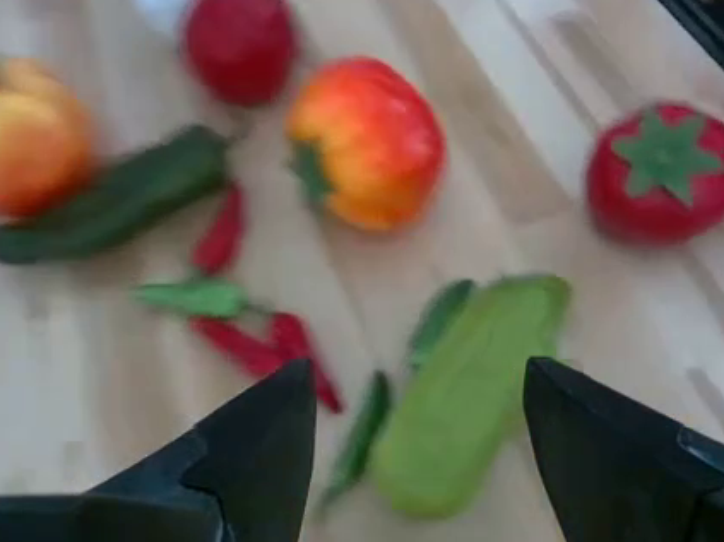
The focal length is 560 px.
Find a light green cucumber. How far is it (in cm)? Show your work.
Position in the image: (468, 395)
Endpoints: (402, 510), (532, 275)
Span in the image = √((532 − 402)² + (510 − 275)²) = 269 px
Actual span ≈ 10.8 cm
Depth = focal length × actual span ÷ span in the image = 560 × 10.8 ÷ 269 = 22.5 cm
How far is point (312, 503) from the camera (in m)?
0.233
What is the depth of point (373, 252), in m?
0.288
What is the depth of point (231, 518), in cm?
6.2
